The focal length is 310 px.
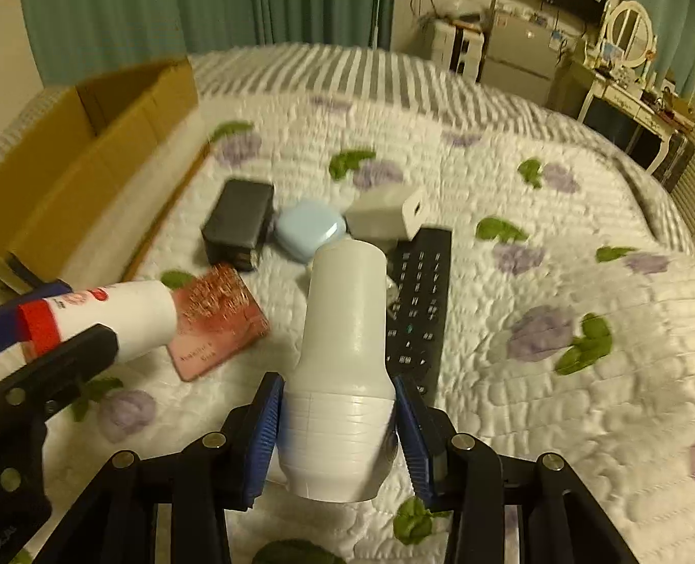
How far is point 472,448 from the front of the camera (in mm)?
68

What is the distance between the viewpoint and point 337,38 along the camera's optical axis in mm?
1642

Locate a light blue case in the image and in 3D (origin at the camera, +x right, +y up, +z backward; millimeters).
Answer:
[307,233], at (-29, 36, -232)

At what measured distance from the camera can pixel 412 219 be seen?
0.737 ft

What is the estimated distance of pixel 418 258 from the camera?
219mm

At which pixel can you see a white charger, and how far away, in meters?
(389, 212), 0.219 meters

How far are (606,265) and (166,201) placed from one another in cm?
35.1

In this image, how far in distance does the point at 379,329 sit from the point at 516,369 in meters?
0.10

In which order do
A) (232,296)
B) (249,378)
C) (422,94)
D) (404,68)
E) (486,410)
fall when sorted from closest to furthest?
(486,410)
(249,378)
(232,296)
(422,94)
(404,68)

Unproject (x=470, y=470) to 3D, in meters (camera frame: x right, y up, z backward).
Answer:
(0.030, -0.044, -0.061)

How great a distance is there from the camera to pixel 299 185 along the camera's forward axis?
273 millimetres

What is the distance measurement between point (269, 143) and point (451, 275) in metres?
0.21

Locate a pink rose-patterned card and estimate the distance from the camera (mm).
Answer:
(216, 324), 198 mm

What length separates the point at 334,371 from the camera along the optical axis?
0.322ft

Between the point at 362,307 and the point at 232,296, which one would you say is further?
the point at 232,296

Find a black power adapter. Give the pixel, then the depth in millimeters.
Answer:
(237, 221), 215 millimeters

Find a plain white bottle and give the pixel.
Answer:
[343, 355]

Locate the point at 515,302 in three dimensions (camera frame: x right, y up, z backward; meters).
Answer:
(0.121, -0.014, -0.204)

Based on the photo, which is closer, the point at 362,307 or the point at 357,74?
the point at 362,307

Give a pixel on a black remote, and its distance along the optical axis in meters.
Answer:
(419, 303), 0.199 meters

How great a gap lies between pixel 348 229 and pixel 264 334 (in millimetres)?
105

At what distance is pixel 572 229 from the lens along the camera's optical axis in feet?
0.78

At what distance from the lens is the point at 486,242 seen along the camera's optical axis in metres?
0.24
